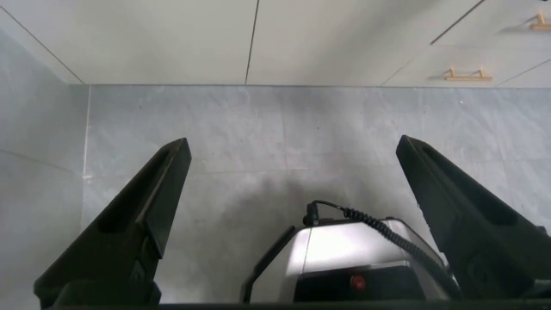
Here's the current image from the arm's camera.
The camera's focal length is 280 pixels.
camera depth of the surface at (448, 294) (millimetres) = 585
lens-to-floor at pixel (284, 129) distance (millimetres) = 844
